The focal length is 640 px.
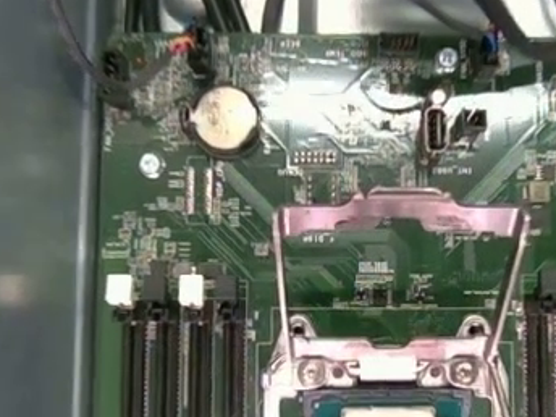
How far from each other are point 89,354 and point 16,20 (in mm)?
97

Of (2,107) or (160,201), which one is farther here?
(160,201)

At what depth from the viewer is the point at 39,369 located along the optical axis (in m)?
0.175

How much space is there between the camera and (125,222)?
210mm

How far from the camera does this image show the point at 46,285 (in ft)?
0.589

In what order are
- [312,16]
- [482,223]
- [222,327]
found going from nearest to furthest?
[482,223] < [222,327] < [312,16]

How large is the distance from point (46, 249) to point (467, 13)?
0.157m

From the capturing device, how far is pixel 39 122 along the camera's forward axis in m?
0.180

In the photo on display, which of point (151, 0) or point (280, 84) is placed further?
point (151, 0)

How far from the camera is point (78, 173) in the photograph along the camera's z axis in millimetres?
204

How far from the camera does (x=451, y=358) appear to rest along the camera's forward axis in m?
0.190

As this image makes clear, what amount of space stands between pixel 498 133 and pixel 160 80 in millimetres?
111

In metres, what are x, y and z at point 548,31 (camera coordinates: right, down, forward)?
(0.095, -0.063, 0.220)

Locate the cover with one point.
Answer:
(400, 206)

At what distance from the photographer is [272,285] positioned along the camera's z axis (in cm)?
20.3

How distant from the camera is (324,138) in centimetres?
20.8

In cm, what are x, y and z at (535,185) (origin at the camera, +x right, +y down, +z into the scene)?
(8.2, -0.8, 19.8)

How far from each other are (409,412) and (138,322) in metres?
0.086
